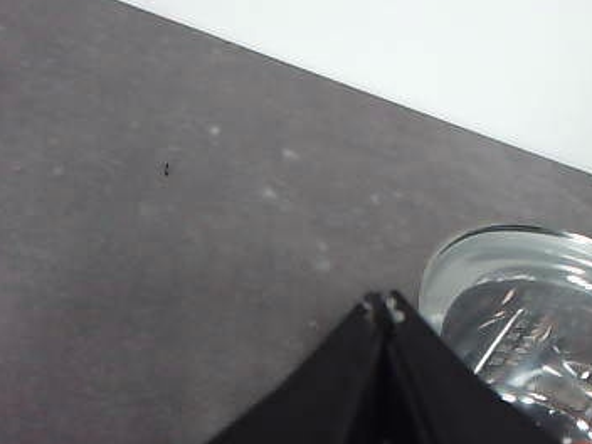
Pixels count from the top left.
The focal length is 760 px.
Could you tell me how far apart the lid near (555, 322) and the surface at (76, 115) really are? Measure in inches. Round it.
Approximately 15 in.
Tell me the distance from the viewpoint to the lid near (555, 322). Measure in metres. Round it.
The lid near (555, 322) sits about 0.39 m away.
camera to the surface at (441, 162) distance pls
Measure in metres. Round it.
That's 0.76 m.
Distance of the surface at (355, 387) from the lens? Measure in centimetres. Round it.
The camera is 10 cm from the surface at (355, 387).
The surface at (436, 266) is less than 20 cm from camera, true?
no
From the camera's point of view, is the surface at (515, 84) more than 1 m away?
no
